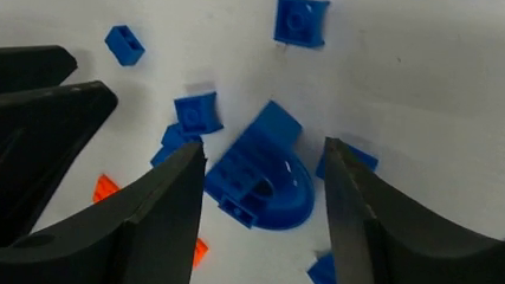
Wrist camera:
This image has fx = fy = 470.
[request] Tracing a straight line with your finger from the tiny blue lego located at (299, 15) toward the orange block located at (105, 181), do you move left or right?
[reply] left
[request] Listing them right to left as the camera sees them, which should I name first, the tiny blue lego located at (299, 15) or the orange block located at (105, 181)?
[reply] the tiny blue lego
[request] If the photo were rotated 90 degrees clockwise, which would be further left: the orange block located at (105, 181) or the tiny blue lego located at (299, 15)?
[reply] the orange block
